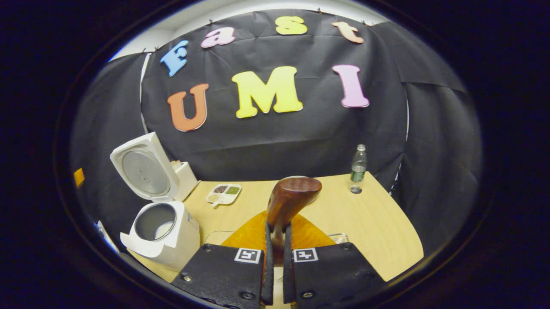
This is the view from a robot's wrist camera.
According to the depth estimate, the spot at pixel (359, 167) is 453 mm from the camera.
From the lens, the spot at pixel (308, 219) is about 409 mm away.
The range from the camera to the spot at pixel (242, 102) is 667 mm.
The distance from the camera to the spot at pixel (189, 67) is 554 mm.
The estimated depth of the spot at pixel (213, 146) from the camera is 739 mm.
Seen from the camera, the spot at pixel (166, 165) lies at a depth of 279 mm.
